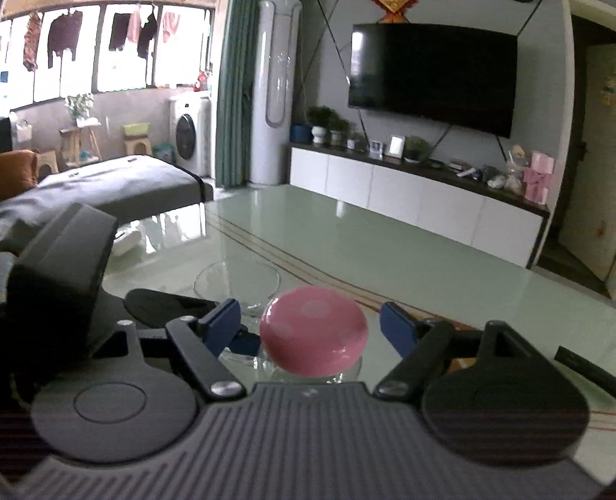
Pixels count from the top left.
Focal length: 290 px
Give the depth of the washing machine seen at [189, 130] relative to the camera.
~2.56 m
Give the depth of the spot at pixel [464, 122] relative to the camera.
~1.62 m
Give the depth of the spot at pixel [332, 274] relative to the camera.
~0.46 m
Give the depth of the spot at pixel [423, 360] relative to the camera.
~0.07 m
Give the depth of the spot at pixel [539, 214] relative to the camera.
~1.27 m
Give the depth of the spot at pixel [541, 257] relative to the camera.
~1.62 m
